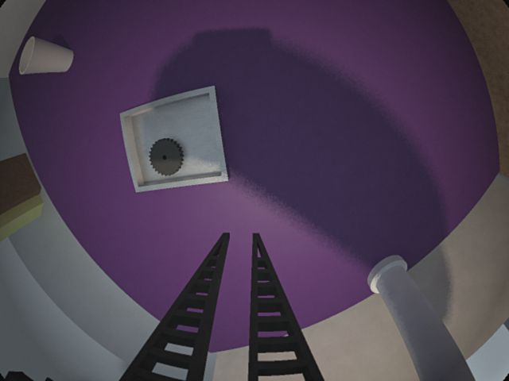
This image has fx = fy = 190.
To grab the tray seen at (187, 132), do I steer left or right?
left
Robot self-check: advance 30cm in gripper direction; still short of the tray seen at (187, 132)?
no
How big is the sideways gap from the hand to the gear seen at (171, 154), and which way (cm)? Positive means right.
-10.2
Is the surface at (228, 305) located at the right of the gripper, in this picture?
no
